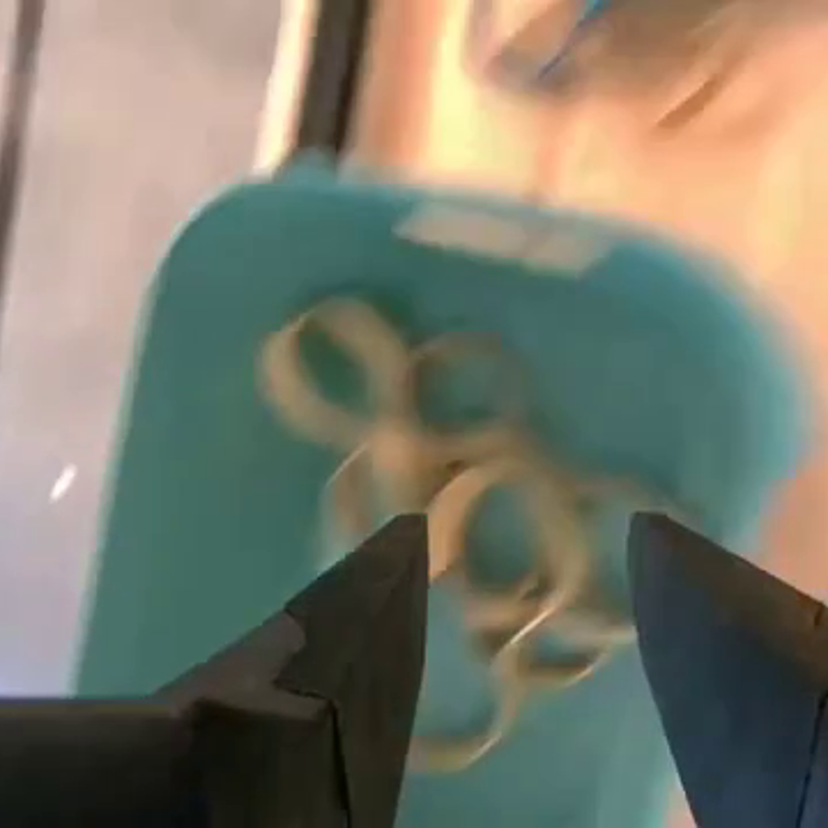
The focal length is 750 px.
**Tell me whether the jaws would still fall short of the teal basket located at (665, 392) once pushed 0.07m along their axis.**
yes

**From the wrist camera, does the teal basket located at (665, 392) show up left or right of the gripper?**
right

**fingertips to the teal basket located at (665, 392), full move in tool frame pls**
right by 0.063m, then down by 0.031m, then forward by 0.172m

